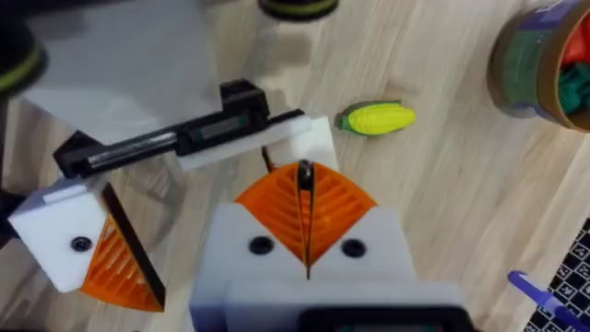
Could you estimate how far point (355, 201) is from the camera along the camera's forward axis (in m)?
0.184

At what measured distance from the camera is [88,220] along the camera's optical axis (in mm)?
180

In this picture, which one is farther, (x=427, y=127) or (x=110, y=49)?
(x=427, y=127)

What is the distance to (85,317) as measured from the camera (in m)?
0.396

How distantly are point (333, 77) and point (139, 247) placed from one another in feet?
0.845

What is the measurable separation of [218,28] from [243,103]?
0.653 feet

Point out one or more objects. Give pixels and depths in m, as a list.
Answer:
- black rail (147, 147): 0.165 m
- white holder (300, 138): 0.200 m

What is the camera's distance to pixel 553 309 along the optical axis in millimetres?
472

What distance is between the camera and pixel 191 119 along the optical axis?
0.162 metres

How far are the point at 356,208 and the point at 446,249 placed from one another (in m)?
0.372

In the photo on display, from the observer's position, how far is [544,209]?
0.508 metres

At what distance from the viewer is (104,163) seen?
16.3cm

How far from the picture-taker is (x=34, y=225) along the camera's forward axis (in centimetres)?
17.2

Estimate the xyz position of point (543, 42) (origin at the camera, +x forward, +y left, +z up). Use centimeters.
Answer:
(34.3, -24.9, 12.1)

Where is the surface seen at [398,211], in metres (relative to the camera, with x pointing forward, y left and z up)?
(0.447, -0.132, -0.067)

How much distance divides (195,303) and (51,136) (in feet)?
1.001

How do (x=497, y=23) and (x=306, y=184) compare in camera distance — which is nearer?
(x=306, y=184)

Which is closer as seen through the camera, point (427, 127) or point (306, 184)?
point (306, 184)
